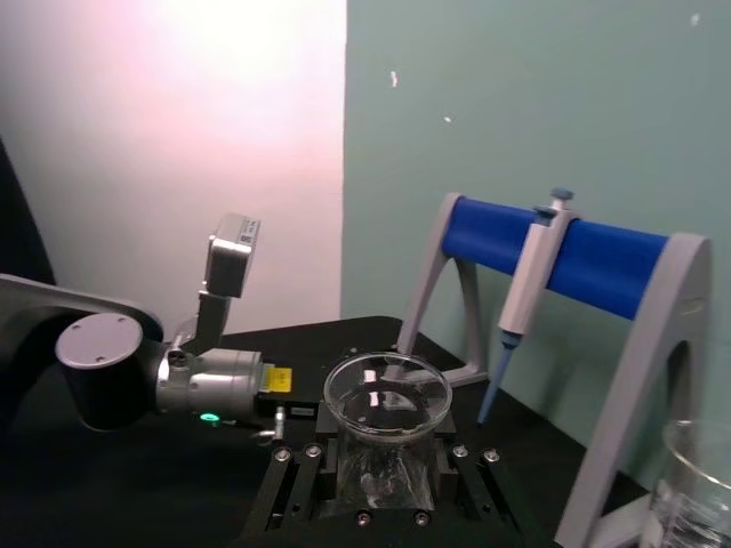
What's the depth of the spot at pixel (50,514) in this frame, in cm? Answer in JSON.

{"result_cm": 38.8}

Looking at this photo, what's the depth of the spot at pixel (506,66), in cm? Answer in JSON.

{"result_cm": 57.7}

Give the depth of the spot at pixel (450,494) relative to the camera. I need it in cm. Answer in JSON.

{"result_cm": 13.9}

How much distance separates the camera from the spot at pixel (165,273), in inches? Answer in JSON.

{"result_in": 38.5}

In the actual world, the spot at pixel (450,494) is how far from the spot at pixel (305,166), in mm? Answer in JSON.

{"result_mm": 943}

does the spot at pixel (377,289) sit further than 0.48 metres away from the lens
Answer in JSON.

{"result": true}

